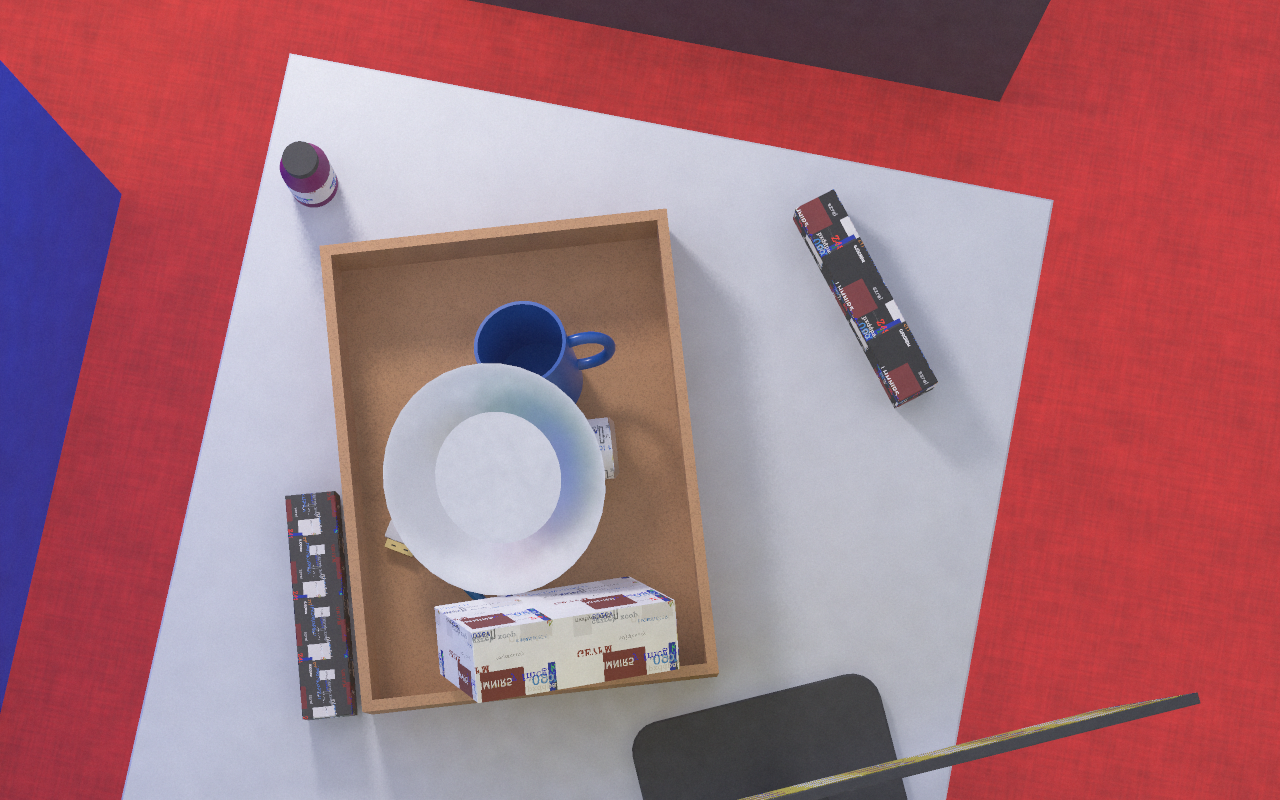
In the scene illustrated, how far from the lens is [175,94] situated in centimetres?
323.0

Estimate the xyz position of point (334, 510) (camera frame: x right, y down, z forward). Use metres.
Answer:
(-0.263, 0.095, 2.218)

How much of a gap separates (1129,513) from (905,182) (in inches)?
38.62

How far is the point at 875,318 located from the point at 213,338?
1200mm

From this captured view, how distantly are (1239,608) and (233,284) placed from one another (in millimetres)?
1294

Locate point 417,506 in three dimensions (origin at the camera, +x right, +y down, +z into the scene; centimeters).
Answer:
(-19.0, 9.1, 219.7)

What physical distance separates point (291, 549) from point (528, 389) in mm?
254

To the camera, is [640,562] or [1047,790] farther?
[1047,790]

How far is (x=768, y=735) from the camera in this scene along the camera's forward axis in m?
2.214

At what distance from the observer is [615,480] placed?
7.396 ft

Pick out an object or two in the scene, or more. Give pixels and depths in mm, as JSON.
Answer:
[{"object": "mug", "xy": [538, 345], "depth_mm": 2266}, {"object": "bottle", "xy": [308, 174], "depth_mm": 2205}]

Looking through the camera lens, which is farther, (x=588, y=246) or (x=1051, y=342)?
(x=1051, y=342)

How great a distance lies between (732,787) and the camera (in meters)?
2.208

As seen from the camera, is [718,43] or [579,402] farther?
[718,43]

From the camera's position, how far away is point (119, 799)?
3101 mm

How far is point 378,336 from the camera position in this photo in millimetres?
2275

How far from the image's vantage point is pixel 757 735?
221.4 cm

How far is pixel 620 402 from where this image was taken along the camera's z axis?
2265mm
